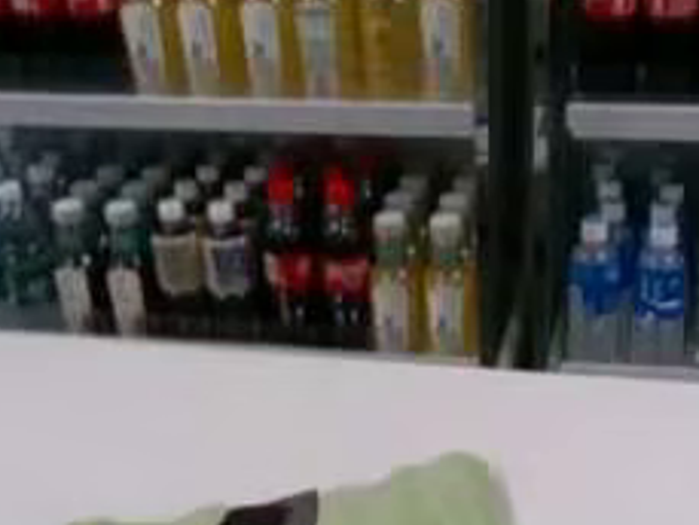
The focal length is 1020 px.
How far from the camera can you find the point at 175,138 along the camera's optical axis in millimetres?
1551

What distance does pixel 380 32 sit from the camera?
1196mm

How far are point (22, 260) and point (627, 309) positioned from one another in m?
0.80

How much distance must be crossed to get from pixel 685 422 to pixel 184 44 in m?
0.95

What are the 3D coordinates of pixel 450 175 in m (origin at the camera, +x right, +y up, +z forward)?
(0.144, 0.120, 1.406)

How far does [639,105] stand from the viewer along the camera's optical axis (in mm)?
1088

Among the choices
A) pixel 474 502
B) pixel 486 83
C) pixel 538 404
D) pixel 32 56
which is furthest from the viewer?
pixel 32 56

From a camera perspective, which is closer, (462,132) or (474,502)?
(474,502)

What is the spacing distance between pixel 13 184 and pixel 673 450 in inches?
45.61

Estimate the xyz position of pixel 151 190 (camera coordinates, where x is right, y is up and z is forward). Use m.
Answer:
(-0.260, 0.095, 1.421)

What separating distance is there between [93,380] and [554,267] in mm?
758

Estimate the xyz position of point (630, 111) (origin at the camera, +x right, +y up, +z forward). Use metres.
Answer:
(0.311, 0.167, 1.089)

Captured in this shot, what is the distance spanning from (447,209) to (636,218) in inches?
9.59

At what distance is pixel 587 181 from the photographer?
133.2cm

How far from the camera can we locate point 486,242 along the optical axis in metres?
1.16

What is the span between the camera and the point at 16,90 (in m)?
1.32

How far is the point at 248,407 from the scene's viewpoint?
1.575 ft

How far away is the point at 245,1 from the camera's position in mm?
1215

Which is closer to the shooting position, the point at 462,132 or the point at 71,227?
the point at 462,132

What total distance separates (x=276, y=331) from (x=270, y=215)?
15.6 cm

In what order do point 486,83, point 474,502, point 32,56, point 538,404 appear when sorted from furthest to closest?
point 32,56, point 486,83, point 538,404, point 474,502

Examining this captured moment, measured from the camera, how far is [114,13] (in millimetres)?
1273

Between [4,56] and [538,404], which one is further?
[4,56]
